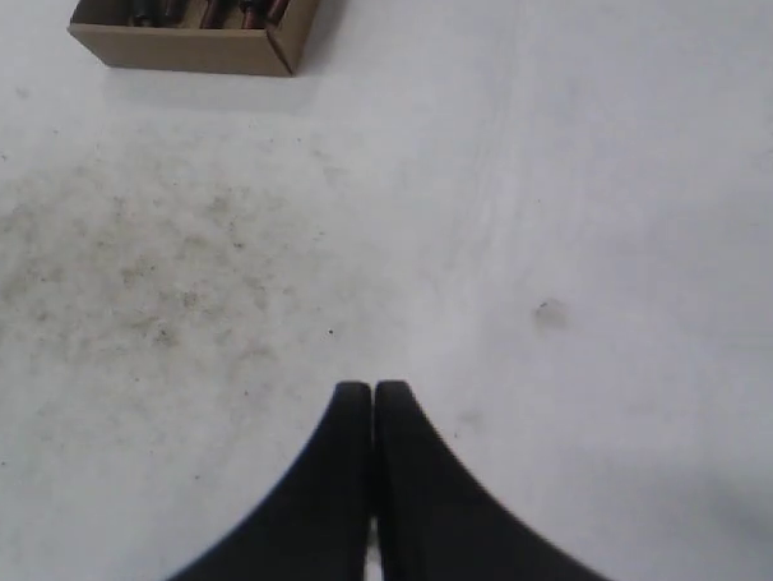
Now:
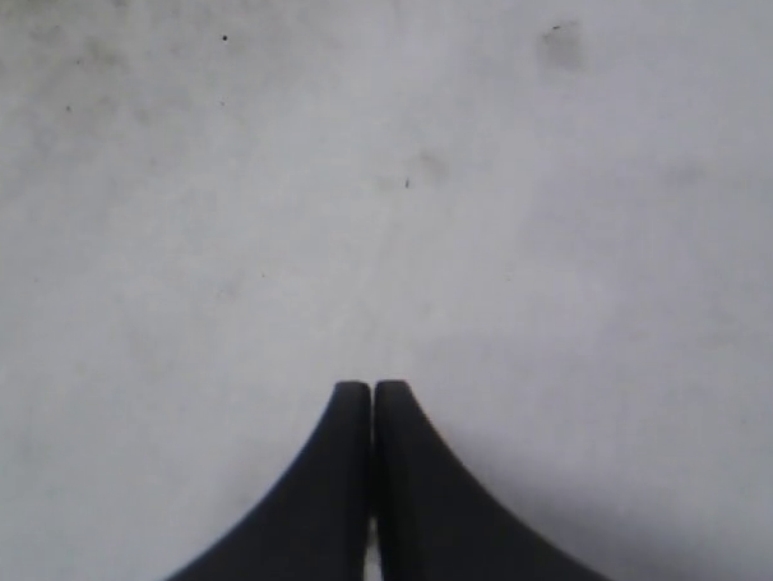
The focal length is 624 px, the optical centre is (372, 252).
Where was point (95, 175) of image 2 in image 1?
[266, 439]
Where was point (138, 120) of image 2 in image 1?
[286, 396]
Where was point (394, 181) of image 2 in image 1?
[447, 431]
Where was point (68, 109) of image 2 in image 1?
[244, 391]
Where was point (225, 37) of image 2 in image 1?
[331, 331]
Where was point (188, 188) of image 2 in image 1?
hidden
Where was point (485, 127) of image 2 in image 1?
[503, 384]
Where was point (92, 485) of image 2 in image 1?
out of view
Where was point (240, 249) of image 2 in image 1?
hidden
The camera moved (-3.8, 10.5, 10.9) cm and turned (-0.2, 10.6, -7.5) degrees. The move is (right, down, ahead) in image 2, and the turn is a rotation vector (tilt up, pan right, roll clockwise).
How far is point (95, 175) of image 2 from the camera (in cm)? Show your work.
Same point in image 1: (266, 439)
Lens distortion: small
With the camera's turn undone = (266, 439) rotated by (0.2, -10.6, 7.5) degrees = (117, 423)
Shift in y = 423 - 175 = 248 px
Pixels from centre = 423 - 252 = 171 px
Depth = (focal length * move down - pixels from centre * move ahead) / shift = (624 * 10.5 - 171 * 10.9) / 248 = (6552 - 1863.9) / 248 = 4688.1 / 248 = 18.9 cm
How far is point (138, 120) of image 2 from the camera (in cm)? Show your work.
Same point in image 1: (286, 396)
Lens distortion: small
With the camera's turn undone = (286, 396) rotated by (0.2, -10.6, 7.5) degrees = (145, 380)
Shift in y = 380 - 120 = 260 px
Pixels from centre = 380 - 252 = 128 px
Depth = (focal length * move down - pixels from centre * move ahead) / shift = (624 * 10.5 - 128 * 10.9) / 260 = (6552 - 1395.2) / 260 = 5156.8 / 260 = 19.8 cm
